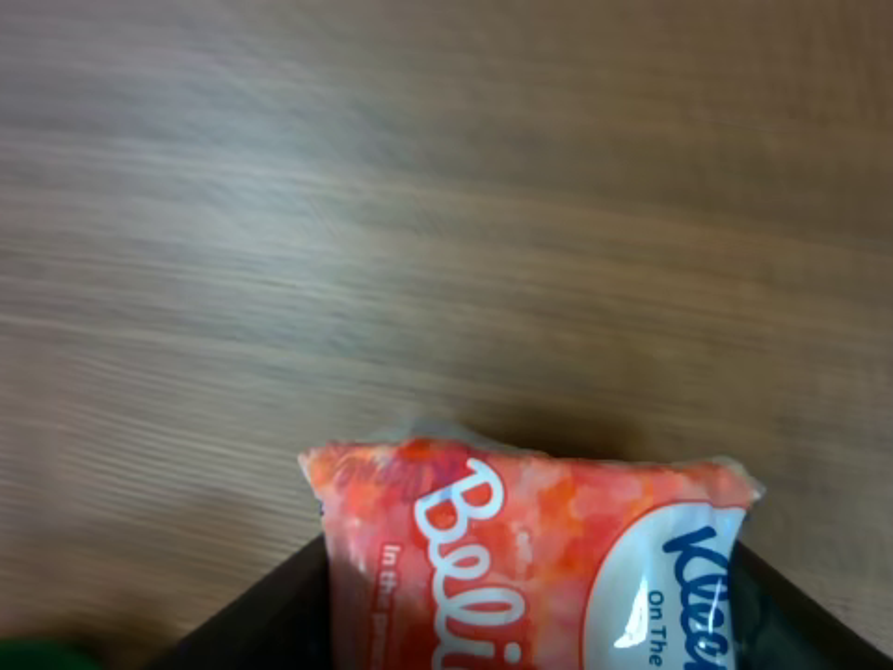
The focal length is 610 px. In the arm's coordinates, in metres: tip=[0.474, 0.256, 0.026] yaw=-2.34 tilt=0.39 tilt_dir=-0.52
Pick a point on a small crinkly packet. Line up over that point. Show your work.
Small crinkly packet: pixel (527, 561)
Spot straight below the gripper: (526, 555)
Offset right in the picture: about 0.002 m
Offset up in the picture: about 0.006 m
Picture right, in the arm's axes = (cos(yaw), sin(yaw)) = (cos(-2.34), sin(-2.34)) = (-0.696, -0.718)
Picture up, in the arm's axes = (-sin(yaw), cos(yaw)) = (0.718, -0.696)
Move = offset right * picture right + offset up * picture up = 0.002 * (-0.696, -0.718) + 0.006 * (0.718, -0.696) = (0.003, -0.006) m
Goal = tip + move = (0.474, 0.256) + (0.003, -0.006) = (0.477, 0.250) m
Length of the move = sqrt(0.003^2 + (-0.006)^2) = 0.007 m
Lined up to begin with (within 0.02 m)? 0.007 < 0.02, so yes
